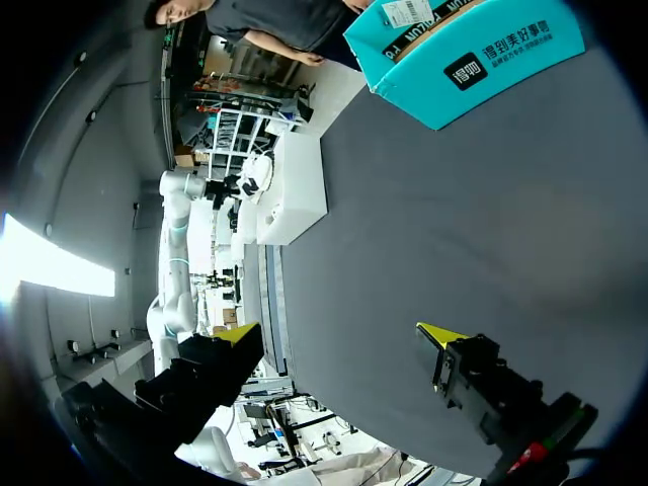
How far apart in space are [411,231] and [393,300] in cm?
14.0

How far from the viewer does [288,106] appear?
106.91 inches

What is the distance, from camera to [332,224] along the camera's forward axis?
613 millimetres

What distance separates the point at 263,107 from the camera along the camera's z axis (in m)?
2.59

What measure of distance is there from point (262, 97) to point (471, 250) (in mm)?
3594

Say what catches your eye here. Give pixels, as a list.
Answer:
- teal box (466, 52)

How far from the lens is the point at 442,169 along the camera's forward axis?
311mm

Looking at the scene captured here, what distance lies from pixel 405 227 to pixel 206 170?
5.35 m

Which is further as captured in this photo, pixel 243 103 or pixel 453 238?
pixel 243 103

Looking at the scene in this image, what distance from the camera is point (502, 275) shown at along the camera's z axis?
228mm

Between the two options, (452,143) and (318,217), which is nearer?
(452,143)

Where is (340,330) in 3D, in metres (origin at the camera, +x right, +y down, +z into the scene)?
(0.004, 0.227, 0.564)

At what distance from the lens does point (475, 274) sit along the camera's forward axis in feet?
0.87

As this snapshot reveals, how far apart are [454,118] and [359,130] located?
0.29 m

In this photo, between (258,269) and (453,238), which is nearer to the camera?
(453,238)

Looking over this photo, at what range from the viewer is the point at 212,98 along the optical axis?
217.1 centimetres

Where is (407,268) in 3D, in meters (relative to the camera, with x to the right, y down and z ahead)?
(0.126, 0.036, 0.379)

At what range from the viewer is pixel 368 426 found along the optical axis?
1.417ft
